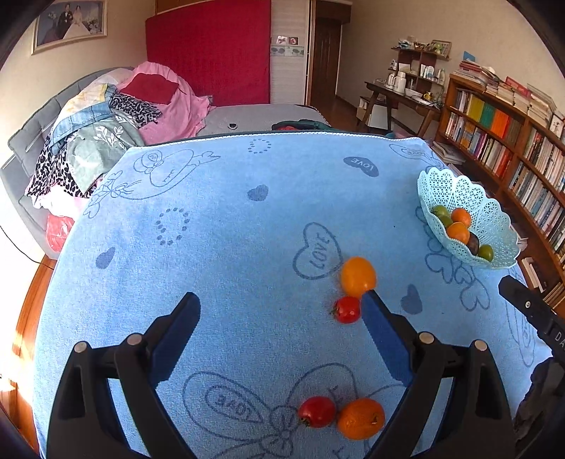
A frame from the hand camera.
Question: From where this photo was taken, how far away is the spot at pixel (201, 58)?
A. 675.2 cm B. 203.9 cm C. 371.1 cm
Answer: B. 203.9 cm

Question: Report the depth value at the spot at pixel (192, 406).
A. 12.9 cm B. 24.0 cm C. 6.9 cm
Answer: A. 12.9 cm

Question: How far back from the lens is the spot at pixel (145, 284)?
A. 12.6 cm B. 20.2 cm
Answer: B. 20.2 cm

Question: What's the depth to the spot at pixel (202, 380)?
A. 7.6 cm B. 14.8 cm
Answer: B. 14.8 cm

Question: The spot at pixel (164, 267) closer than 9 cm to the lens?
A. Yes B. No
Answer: B. No

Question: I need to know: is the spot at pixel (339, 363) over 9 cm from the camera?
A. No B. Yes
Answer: B. Yes

